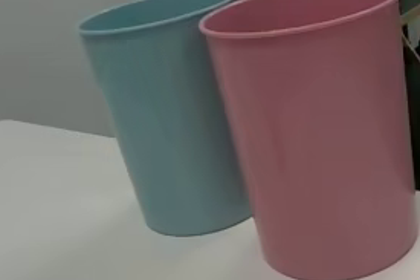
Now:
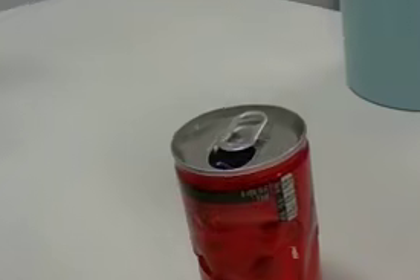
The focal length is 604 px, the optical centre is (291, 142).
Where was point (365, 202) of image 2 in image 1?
out of view
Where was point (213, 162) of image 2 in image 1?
out of view
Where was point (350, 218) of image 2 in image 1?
out of view
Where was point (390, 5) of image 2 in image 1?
[149, 166]
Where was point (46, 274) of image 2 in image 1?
out of view
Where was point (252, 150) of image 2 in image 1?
out of view
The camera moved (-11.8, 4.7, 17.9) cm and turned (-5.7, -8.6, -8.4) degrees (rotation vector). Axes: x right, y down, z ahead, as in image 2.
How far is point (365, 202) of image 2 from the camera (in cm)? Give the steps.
In image 1: out of view, so can't triangulate
Depth by eye ≈ 36.2 cm
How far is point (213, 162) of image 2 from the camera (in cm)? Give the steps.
In image 1: out of view, so can't triangulate
Depth by eye ≈ 22.0 cm
